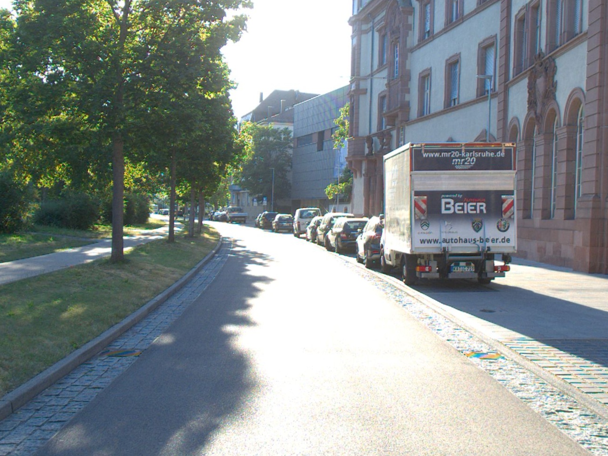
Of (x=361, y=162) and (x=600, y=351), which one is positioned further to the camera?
(x=361, y=162)

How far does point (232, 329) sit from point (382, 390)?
151 inches

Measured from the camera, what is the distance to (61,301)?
11.7 metres

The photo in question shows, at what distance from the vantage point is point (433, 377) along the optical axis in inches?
298

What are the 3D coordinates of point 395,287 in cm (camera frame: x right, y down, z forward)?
(209, 128, 1734)

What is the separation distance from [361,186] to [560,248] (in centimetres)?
3103

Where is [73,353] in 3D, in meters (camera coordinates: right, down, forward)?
(-2.50, 1.30, 8.21)

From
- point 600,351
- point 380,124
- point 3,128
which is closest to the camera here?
point 600,351

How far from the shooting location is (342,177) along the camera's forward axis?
6975 cm

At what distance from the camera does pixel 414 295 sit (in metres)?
15.8

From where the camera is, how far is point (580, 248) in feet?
72.5

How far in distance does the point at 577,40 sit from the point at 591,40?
1459 mm

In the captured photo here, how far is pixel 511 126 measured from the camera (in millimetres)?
30808

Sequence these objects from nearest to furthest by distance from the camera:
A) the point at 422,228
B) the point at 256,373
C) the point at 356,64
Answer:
the point at 256,373
the point at 422,228
the point at 356,64

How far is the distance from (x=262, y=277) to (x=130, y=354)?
31.4ft

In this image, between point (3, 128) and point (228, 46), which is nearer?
point (228, 46)

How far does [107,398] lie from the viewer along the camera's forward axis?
21.6 ft

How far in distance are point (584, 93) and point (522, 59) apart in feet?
25.6

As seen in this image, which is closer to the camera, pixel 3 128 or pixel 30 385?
pixel 30 385

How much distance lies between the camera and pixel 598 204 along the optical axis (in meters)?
21.2

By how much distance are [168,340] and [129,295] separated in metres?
3.70

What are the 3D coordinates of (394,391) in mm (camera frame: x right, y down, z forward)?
(819, 1411, 6916)

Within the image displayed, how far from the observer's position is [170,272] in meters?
17.7
